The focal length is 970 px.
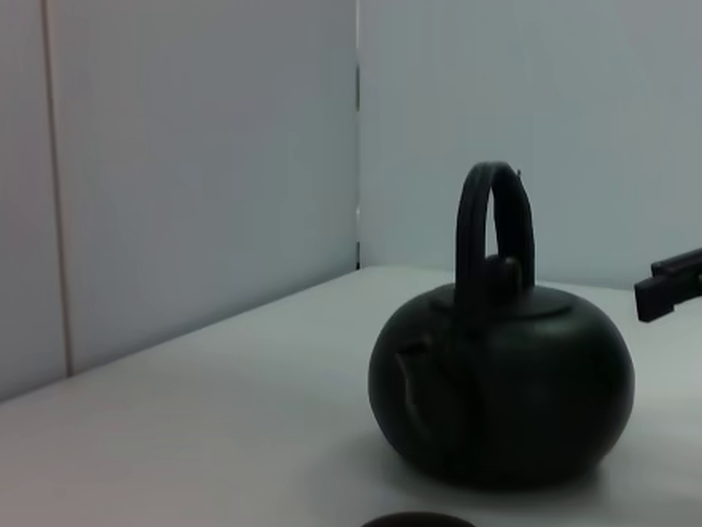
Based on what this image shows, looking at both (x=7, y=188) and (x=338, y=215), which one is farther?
(x=338, y=215)

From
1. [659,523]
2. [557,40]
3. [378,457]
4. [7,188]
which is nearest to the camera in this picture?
[659,523]

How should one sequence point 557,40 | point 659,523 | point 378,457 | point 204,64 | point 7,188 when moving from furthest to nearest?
point 557,40 > point 204,64 > point 7,188 > point 378,457 > point 659,523

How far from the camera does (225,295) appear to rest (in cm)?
80.9

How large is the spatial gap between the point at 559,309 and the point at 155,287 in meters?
0.361

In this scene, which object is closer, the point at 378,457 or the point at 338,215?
the point at 378,457

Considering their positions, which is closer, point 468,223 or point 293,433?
point 468,223

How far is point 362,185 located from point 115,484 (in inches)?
22.20

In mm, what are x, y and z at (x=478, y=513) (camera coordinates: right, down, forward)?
(59, 116, 446)

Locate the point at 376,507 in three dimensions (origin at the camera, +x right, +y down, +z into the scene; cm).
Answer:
(1.2, 11.5, 45.4)

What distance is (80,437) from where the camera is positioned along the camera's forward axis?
55.2cm

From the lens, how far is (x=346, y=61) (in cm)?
95.6

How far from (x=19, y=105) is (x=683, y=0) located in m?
0.557

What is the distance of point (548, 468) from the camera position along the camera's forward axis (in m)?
0.448

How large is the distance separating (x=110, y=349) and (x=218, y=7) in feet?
0.911

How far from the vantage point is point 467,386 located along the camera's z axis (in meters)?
0.435

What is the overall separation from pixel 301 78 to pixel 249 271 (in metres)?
0.185

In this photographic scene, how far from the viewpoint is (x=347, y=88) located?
37.94 inches

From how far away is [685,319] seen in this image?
0.783 meters

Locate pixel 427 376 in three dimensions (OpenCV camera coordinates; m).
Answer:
(0.034, 0.050, 0.425)

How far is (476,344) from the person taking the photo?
44.2 centimetres

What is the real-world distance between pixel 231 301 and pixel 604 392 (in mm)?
427

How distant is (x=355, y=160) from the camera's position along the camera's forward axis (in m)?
0.991
